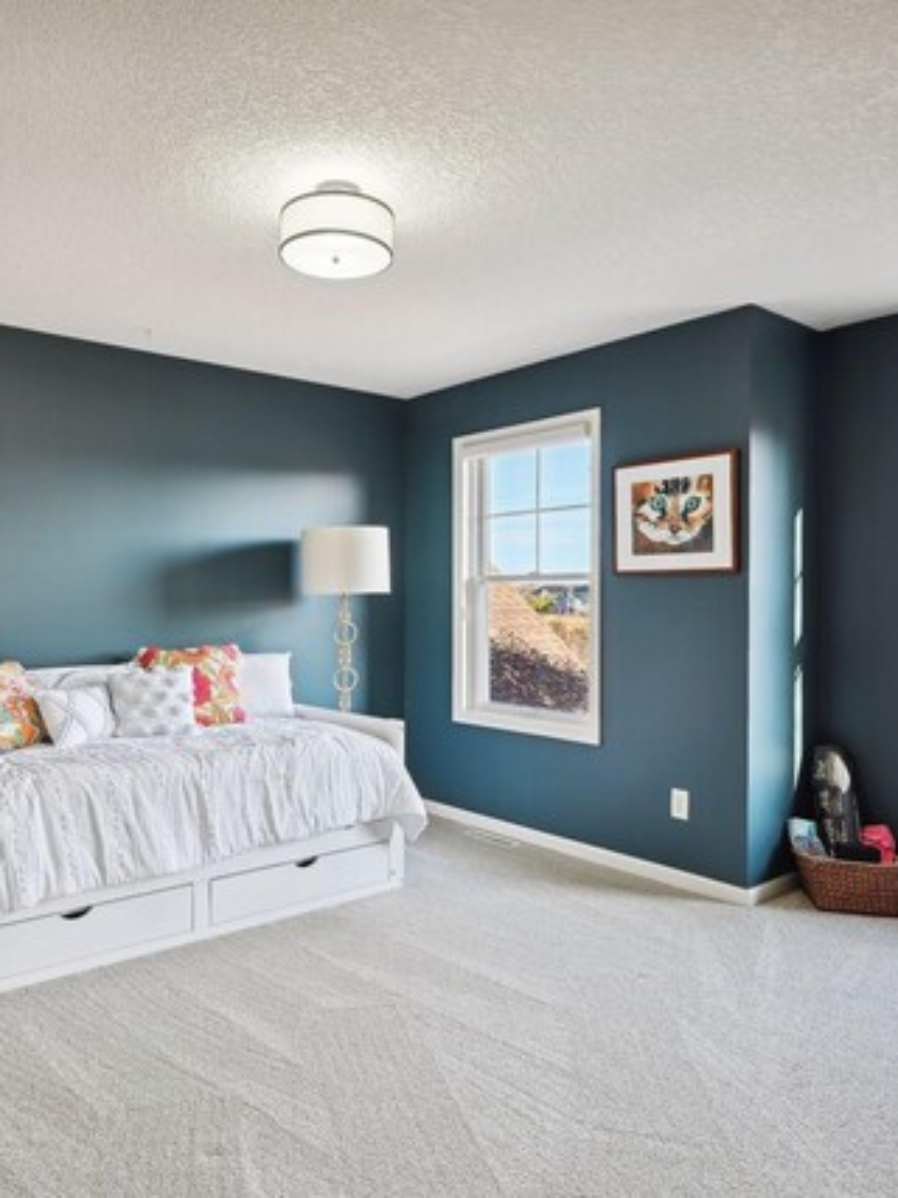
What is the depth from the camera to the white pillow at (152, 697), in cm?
374.0
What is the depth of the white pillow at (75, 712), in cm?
345.7
